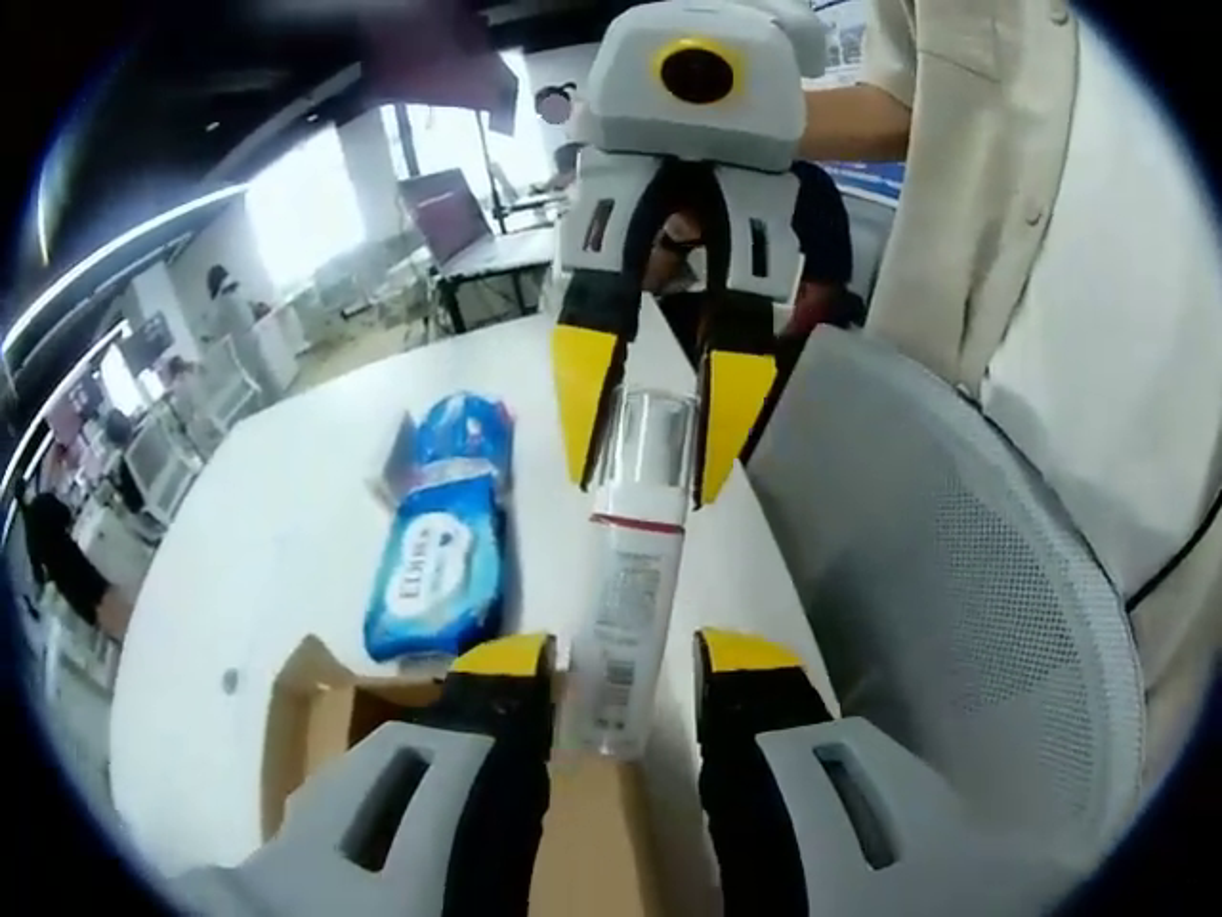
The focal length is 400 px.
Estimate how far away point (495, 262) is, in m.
0.738
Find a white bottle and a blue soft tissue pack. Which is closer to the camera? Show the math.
White bottle: at (642, 495), depth ~ 10.9 cm
Blue soft tissue pack: at (440, 583), depth ~ 27.9 cm
Compare the depths: 10.9 < 27.9
Closer: white bottle
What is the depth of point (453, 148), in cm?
315.3
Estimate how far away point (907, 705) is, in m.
0.185
